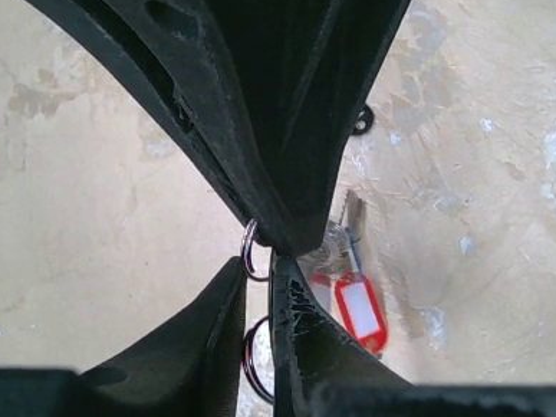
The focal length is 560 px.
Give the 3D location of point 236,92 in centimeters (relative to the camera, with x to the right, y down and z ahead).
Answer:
(-0.7, -2.0, 9.6)

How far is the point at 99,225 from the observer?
41.9 cm

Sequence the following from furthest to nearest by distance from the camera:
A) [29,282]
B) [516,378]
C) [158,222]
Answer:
[29,282] > [158,222] > [516,378]

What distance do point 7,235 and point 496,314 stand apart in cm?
37.0

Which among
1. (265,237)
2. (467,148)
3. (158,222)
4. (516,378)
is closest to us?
(265,237)

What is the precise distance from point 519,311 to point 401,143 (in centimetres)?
11.6

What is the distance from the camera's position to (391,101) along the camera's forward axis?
1.133 feet

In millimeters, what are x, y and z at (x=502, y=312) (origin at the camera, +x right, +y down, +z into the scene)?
(122, 56, 302)

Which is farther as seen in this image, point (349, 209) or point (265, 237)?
point (349, 209)

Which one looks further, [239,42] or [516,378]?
[516,378]

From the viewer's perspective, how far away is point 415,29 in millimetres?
347

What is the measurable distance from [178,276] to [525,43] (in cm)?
26.4

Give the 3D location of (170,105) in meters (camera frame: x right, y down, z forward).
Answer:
(-0.021, -0.020, 0.109)

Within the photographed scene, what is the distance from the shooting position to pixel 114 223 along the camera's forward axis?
0.414 meters

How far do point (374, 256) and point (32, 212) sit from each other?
0.913 feet

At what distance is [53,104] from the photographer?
1.505 ft

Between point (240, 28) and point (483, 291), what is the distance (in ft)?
0.828

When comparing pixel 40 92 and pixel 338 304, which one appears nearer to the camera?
pixel 338 304

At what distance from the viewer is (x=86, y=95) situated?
0.446m

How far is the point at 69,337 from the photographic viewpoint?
0.414m

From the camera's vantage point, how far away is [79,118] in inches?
17.50

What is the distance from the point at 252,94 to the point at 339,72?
0.031 metres

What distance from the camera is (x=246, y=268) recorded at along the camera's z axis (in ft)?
0.446
